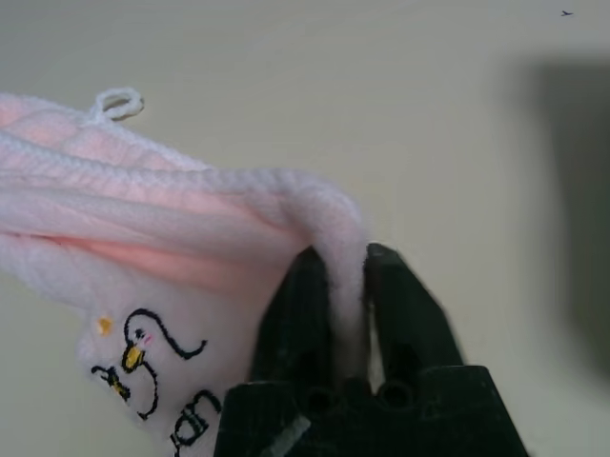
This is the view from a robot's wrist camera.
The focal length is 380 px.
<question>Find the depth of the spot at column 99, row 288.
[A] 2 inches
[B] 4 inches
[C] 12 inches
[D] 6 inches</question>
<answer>D</answer>
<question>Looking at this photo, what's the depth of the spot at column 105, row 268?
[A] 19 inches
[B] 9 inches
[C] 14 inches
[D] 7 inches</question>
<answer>D</answer>
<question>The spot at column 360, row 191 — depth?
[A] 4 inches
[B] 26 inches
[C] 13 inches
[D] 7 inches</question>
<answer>D</answer>
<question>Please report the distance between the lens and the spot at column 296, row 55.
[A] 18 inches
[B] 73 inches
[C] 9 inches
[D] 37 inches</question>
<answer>C</answer>
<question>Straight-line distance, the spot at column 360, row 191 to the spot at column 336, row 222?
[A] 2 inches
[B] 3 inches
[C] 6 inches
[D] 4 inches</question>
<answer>A</answer>
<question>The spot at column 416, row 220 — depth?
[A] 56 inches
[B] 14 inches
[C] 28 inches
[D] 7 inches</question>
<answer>D</answer>
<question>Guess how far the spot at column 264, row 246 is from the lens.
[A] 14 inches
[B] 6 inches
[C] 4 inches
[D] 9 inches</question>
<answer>B</answer>
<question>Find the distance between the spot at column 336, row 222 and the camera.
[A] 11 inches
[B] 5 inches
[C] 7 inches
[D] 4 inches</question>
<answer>B</answer>
